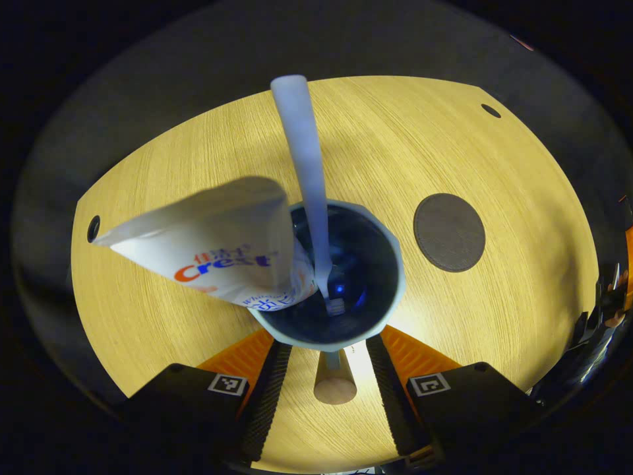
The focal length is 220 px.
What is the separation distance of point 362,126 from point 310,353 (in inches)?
15.54

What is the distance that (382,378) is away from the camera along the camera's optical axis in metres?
0.076

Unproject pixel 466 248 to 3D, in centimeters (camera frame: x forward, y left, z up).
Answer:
(24.3, -21.1, -1.6)

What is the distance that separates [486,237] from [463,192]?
0.289 feet

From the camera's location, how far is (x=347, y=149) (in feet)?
0.970

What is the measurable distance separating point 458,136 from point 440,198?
0.200m

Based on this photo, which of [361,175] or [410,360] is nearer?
[410,360]

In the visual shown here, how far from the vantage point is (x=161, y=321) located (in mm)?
234

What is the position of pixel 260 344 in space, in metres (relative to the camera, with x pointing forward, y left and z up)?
(0.103, 0.033, -0.068)

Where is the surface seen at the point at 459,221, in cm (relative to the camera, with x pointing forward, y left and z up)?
(25.3, -20.5, 2.7)

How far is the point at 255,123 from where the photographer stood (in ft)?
1.039

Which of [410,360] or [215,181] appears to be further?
[215,181]

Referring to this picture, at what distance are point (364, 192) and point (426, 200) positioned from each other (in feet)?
0.296

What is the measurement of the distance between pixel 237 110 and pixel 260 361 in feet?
1.463

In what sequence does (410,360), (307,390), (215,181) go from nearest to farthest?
(410,360) < (307,390) < (215,181)

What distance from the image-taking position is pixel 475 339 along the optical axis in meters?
0.206

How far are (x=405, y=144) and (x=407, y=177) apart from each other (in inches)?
3.09

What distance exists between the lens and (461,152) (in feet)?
0.960

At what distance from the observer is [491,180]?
0.897 feet

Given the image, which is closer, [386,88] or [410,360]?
[410,360]

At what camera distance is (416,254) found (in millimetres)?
247

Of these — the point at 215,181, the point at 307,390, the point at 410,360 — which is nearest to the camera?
the point at 410,360

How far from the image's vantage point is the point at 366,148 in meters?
0.295
